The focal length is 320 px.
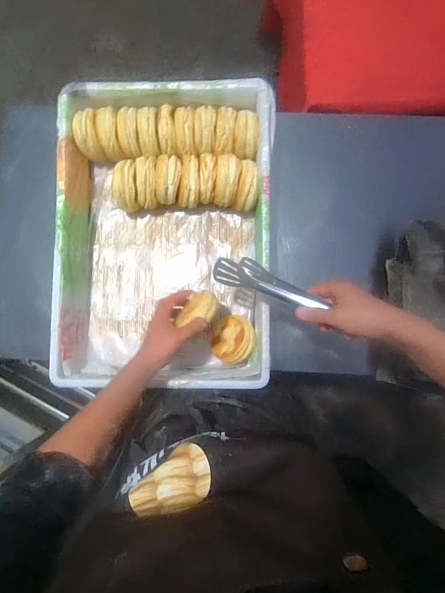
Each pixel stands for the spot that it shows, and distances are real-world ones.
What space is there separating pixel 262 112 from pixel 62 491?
69.3cm

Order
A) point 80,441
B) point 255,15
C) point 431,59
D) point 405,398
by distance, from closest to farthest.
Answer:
point 80,441, point 431,59, point 405,398, point 255,15

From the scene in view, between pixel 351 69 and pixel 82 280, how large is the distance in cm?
90.1

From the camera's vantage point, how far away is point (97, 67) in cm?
163.4

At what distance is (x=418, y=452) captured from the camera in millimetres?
1434

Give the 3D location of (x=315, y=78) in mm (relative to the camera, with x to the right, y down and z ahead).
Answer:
(255, -598, 878)

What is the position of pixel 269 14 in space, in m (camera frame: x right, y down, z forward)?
(0.218, -1.300, 1.475)

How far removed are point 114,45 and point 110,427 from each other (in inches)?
76.01

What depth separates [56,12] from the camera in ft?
5.435

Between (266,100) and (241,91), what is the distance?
0.175ft

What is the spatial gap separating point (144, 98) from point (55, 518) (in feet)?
2.330

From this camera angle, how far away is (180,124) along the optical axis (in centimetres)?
64.0

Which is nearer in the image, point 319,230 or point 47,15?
point 319,230

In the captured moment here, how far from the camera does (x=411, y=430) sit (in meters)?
1.426

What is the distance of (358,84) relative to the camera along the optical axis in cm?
87.8

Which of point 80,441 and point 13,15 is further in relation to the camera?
point 13,15

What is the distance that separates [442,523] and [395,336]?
5.284ft

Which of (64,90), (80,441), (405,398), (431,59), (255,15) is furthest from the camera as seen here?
(255,15)

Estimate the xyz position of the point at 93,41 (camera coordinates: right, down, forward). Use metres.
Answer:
(-0.655, -1.301, 1.631)

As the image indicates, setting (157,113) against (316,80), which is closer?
(157,113)

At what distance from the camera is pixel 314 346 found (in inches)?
28.34

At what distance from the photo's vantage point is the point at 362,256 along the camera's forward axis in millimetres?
769

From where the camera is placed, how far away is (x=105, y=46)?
162.9cm
